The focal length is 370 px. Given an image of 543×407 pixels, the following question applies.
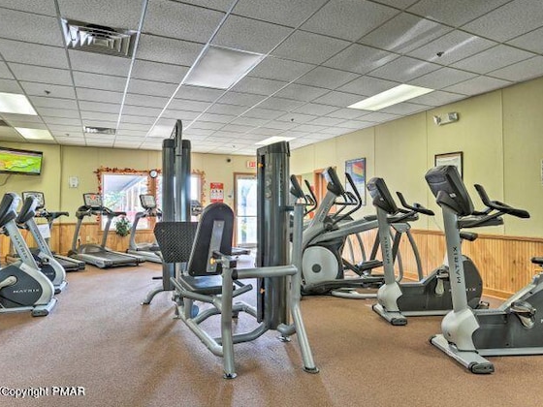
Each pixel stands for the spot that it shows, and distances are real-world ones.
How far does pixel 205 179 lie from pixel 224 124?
366 cm

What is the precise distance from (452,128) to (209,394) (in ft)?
16.8

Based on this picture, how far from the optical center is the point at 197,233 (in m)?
2.78

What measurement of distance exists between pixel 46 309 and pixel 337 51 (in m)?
4.14

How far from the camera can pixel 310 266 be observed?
195 inches

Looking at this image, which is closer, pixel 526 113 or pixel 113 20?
pixel 113 20

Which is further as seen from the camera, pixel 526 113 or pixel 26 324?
pixel 526 113

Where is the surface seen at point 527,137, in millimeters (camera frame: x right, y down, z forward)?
(3188, -829, 4593)

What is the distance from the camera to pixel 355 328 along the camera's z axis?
3586 mm

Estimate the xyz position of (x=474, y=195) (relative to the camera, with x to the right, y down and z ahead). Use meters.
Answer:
(2.88, -0.12, 5.22)

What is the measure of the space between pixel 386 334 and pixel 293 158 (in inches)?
272

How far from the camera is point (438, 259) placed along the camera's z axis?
19.0 ft

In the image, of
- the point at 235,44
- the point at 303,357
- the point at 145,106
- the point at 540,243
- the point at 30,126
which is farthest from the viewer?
the point at 30,126

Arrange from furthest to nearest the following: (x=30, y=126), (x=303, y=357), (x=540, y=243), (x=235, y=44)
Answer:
(x=30, y=126), (x=540, y=243), (x=235, y=44), (x=303, y=357)

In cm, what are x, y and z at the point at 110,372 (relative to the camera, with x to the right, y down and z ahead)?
(-113, 118, 257)

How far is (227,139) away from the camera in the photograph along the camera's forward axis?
8331 millimetres

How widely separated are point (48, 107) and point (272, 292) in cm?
489

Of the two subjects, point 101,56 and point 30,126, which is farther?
point 30,126

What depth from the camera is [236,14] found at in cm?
301

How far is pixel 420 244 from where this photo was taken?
615 cm

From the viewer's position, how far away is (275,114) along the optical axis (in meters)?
6.27

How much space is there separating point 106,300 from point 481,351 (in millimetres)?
4122

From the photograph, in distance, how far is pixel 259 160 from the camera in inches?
122
